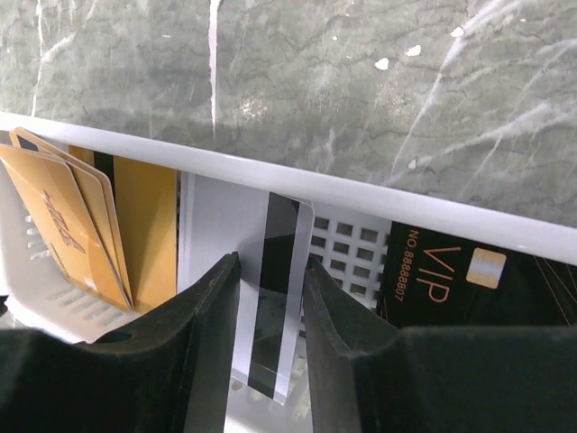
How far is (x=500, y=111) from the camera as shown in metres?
0.12

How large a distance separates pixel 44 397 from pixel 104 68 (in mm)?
188

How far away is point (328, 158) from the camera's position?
5.86 inches

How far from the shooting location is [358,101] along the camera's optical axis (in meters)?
0.14

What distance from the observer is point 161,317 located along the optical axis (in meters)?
0.09

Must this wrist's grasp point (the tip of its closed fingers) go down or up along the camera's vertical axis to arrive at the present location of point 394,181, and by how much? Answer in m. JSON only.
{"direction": "up", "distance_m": 0.030}

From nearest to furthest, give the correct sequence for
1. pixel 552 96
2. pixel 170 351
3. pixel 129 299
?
pixel 170 351
pixel 552 96
pixel 129 299

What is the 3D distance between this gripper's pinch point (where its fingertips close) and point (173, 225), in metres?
0.05

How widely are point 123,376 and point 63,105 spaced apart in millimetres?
203

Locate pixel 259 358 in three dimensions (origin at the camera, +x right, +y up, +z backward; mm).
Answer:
(-12, -58, -160)

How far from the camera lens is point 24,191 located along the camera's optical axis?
0.581 ft

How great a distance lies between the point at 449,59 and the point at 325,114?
45 mm

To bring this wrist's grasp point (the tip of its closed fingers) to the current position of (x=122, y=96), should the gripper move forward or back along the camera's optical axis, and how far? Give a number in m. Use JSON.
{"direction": "forward", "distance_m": 0.037}

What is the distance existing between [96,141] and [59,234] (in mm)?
63

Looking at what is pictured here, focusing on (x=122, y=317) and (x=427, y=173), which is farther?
(x=122, y=317)

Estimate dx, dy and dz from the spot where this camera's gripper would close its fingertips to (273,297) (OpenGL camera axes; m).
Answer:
(0.001, -0.013, -0.002)

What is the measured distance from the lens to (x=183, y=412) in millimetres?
65

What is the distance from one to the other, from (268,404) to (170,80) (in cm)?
14.5

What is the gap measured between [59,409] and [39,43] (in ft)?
0.74

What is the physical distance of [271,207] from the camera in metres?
0.14

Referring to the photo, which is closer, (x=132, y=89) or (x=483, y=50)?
(x=483, y=50)

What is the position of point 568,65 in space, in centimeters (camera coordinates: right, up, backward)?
(8.0, 4.3, -11.1)

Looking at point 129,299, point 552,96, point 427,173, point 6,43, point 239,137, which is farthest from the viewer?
point 6,43

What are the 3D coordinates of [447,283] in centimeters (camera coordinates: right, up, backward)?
(5.3, -2.2, -13.0)

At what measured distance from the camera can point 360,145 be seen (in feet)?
0.47

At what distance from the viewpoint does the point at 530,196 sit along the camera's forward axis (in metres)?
0.12
